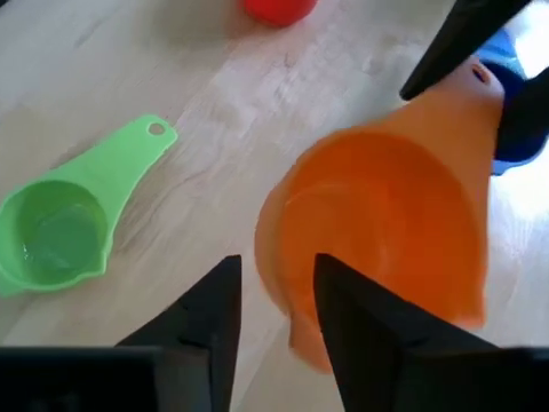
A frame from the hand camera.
The alignment correction needed for the orange cup at pixel (x=376, y=201) in the end effector's frame is 4.3 cm to the right and 0.8 cm up.
For the fingertips to be even with the orange cup at pixel (x=376, y=201), the arm must advance 4.4 cm.
